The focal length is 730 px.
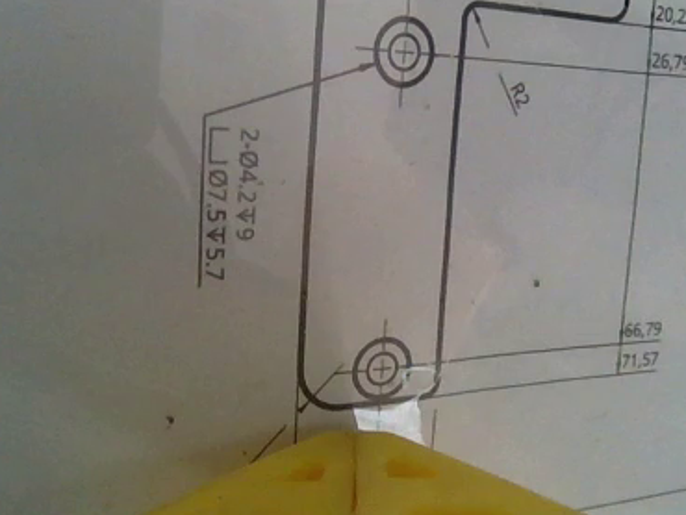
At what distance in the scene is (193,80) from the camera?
78 mm

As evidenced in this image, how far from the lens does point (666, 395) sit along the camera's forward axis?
0.379 feet

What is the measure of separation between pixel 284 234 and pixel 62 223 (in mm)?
25

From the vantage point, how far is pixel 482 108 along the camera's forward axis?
0.299 feet

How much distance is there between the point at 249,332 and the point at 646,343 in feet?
0.20

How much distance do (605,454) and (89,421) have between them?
2.98 inches

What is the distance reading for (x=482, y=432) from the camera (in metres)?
0.10

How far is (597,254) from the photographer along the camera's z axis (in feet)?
0.34

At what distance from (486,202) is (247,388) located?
1.50 inches

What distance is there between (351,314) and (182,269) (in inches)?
0.85

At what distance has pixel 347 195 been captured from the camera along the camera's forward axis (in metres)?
0.09

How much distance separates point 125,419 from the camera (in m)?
0.08

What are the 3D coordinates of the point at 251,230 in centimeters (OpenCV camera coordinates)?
(-1.1, -0.3, 8.4)

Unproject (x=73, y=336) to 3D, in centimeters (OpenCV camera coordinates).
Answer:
(-3.0, 0.9, 8.1)

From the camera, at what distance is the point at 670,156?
0.344ft

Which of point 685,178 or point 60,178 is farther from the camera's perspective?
point 685,178

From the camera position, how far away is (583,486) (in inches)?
4.47

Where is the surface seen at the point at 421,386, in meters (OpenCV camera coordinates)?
(0.010, 0.017, 0.098)

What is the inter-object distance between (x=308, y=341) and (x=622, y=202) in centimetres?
4.9

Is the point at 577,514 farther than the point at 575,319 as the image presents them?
No
